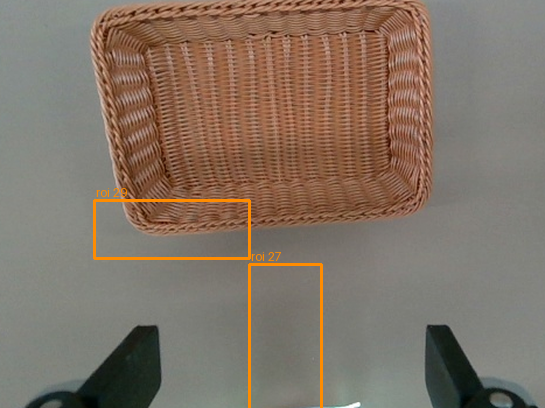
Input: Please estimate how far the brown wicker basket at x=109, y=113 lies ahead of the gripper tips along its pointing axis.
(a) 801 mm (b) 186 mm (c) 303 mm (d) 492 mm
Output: c
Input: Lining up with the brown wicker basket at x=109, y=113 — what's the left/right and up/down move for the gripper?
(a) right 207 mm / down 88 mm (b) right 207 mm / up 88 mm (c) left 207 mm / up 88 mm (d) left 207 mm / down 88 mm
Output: c
